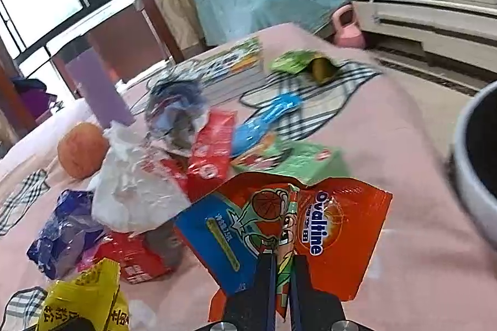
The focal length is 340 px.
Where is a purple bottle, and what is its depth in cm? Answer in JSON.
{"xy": [84, 64], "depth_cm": 49.4}
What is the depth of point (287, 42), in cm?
57.5
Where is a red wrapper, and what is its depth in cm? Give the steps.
Position in the image: (210, 158)
Edges: (192, 152), (229, 161)
Size in the image = sqrt((229 - 192)**2 + (161 - 152)**2) = 38 px
Physical size ~ 3.1 cm
Depth = focal length * physical size / size in the image = 340 * 3.1 / 38 = 27.7 cm
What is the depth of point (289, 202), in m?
0.130
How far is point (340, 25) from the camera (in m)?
1.649
